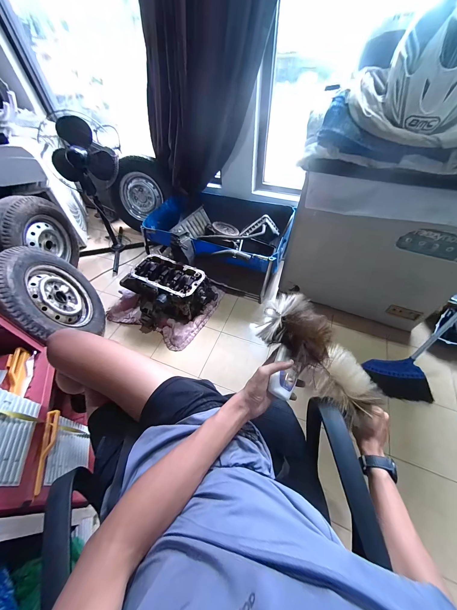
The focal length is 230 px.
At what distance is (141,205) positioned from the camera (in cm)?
200.6

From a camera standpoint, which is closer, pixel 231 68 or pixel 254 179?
pixel 231 68

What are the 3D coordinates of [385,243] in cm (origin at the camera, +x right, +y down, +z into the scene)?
(79.4, -30.8, 114.4)

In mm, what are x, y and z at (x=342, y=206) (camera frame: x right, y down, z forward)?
(476, -409, 947)

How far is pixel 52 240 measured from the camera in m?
1.601

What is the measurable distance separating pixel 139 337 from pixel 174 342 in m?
0.224

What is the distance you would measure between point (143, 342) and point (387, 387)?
1.353 meters

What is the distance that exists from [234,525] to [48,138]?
2445 millimetres

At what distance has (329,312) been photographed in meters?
1.442

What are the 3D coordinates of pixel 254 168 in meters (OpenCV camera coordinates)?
(0.192, -0.998, 1.654)

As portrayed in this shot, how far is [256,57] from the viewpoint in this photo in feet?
3.909

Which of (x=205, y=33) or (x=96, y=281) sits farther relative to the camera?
(x=96, y=281)

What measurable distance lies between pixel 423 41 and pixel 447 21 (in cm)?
6.1

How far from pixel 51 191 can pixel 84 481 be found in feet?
6.662

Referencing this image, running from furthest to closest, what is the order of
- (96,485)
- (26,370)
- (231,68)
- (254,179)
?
1. (254,179)
2. (231,68)
3. (26,370)
4. (96,485)

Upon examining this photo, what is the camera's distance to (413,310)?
1236 millimetres

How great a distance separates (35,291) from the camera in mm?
1096

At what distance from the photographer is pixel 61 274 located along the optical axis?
1276 millimetres

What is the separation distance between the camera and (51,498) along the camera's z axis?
0.441 m

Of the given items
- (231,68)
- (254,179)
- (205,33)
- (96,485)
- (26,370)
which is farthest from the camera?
(254,179)

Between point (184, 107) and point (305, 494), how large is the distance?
1.761 meters

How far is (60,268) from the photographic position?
129.6 cm
